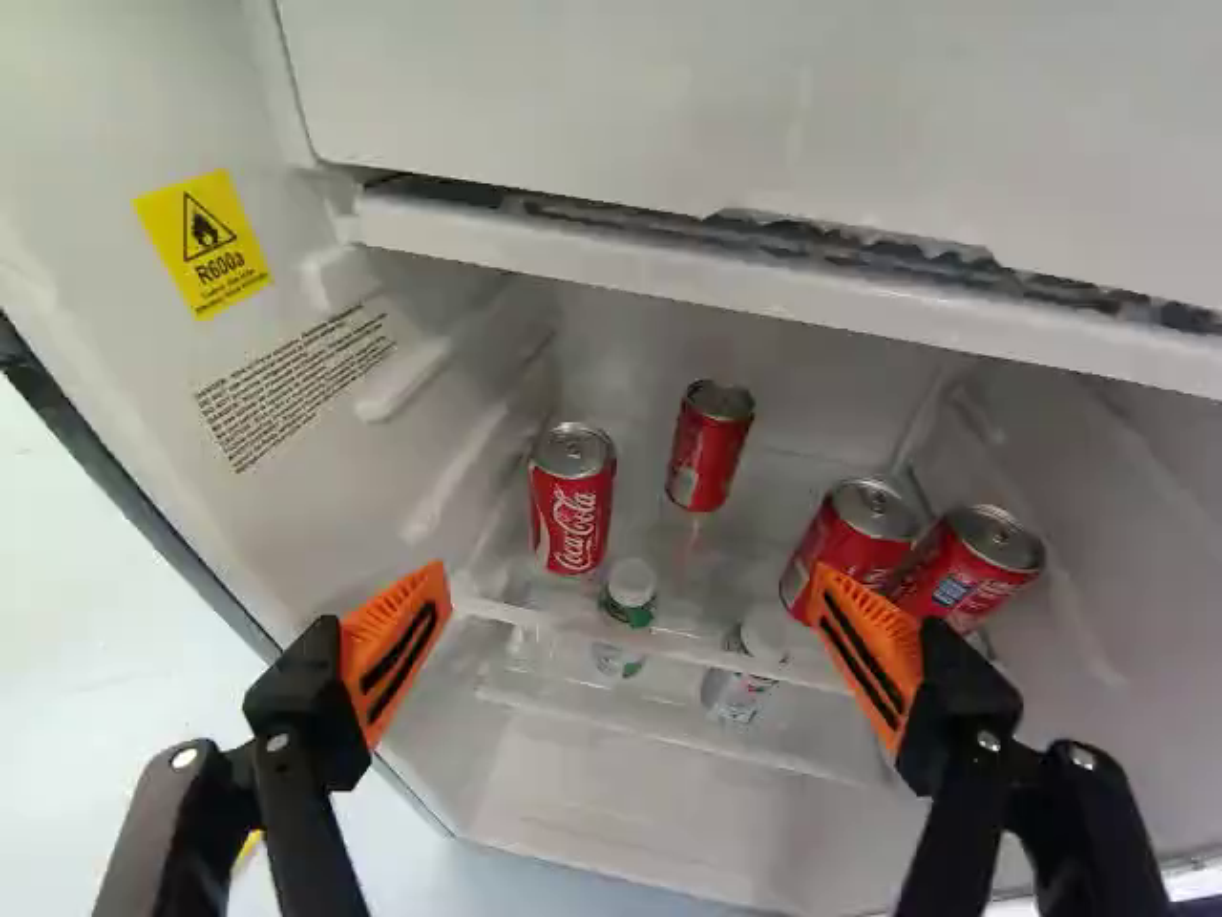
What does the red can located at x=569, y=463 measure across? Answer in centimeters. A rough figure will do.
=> Best guess: 5 cm.
